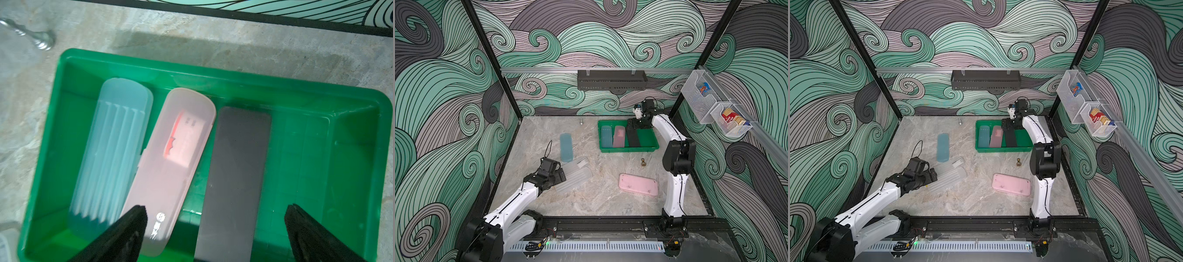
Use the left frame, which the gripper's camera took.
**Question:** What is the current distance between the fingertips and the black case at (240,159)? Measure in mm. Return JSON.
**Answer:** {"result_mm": 101}

